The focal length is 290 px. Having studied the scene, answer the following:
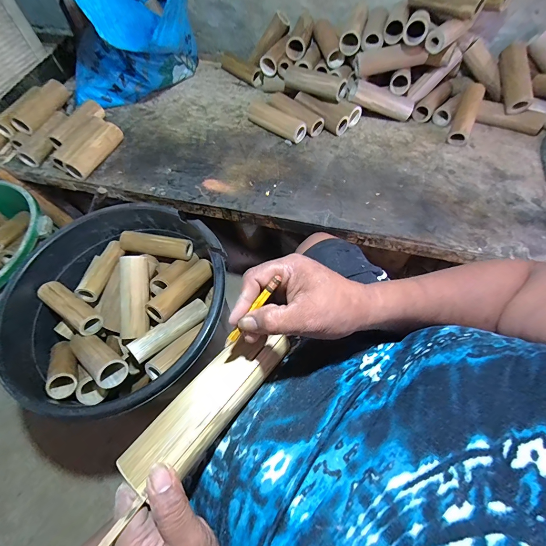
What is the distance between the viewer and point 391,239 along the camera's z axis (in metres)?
0.66

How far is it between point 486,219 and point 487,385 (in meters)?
0.60

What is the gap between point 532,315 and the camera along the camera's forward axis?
0.896 feet

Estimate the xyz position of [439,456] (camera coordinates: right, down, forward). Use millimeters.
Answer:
(109, 120, 191)

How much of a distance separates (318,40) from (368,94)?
0.26m

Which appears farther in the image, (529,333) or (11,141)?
(11,141)

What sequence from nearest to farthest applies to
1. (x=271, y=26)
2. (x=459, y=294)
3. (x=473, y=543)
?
(x=473, y=543)
(x=459, y=294)
(x=271, y=26)

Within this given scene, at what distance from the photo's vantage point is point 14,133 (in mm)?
823

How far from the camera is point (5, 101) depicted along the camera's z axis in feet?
2.91

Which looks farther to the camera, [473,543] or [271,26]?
[271,26]

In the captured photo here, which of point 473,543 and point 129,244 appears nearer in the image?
point 473,543

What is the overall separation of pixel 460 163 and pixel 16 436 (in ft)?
5.21

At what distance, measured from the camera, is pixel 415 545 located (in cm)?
16.5

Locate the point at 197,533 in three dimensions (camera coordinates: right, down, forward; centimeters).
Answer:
(-5.6, 19.3, 21.7)

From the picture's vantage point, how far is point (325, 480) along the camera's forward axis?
0.23 metres

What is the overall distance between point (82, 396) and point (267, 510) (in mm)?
536

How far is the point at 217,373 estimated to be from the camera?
28.2 cm

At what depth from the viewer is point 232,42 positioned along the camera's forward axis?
3.359 feet

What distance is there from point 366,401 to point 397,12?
3.392 ft

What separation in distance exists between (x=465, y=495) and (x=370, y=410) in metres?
0.09

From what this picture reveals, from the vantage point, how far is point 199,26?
3.342 feet

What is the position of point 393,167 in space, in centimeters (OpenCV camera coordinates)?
(32.0, -28.0, 77.6)

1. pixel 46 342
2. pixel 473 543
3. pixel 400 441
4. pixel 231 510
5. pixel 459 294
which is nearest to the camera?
pixel 473 543
